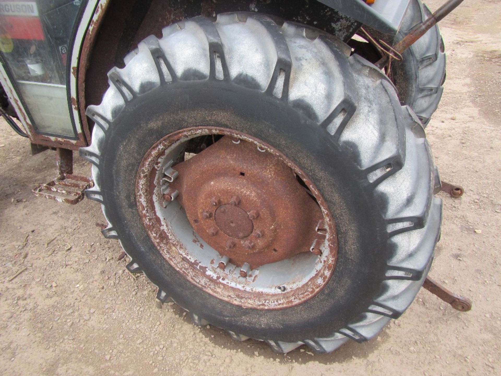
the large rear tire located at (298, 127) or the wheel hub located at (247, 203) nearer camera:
the large rear tire
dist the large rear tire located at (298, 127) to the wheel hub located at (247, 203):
53 cm
